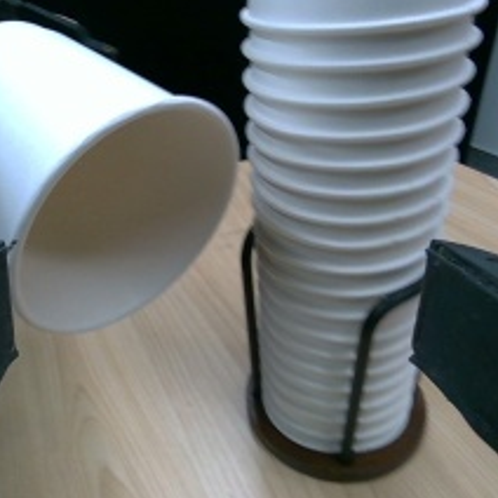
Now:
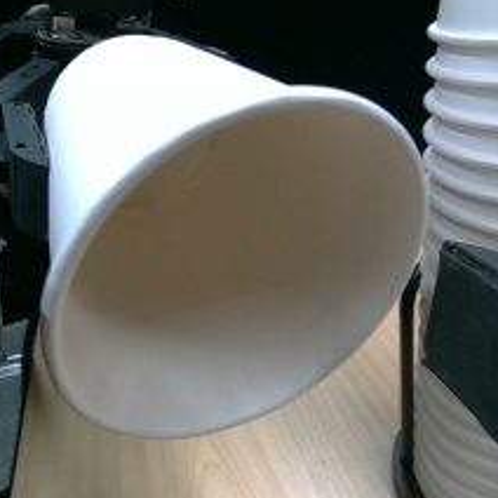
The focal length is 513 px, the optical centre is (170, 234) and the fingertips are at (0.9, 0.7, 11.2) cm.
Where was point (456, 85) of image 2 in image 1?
[265, 66]
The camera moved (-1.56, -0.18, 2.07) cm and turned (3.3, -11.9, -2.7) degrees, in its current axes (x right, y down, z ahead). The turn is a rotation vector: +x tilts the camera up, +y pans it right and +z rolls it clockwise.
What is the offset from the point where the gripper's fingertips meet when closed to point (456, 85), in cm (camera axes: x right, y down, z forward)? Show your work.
In image 1: (265, 66)
Lens distortion: small
Corrected for the turn = (265, 66) rotated by (-3.3, 11.9, 2.7) degrees = (386, 96)
Parallax in x = 386 − 456 = -70 px
Pixels from centre = 386 − 170 = 216 px
Depth = (focal length × move right − pixels from centre × move ahead) / parallax = (513 × (-1.56) − 216 × 2.07) / (-70) = (-800.28 − 447.12) / (-70) = -1247.4 / (-70) = 17.8 cm
Right of the camera = (x − centre x) × depth / focal length = (456 − 170) × 17.8 / 513 = 9.9 cm
Down from the camera = (y − centre y) × depth / focal length = (85 − 234) × 17.8 / 513 = -5.2 cm
From the fingertips = (right, down, depth) − fingertips = (9.9, -5.2, 17.8) − (0.9, 0.7, 11.2) = (9.0, -5.9, 6.6) cm
If I closed now, would that point be between the fingertips? no
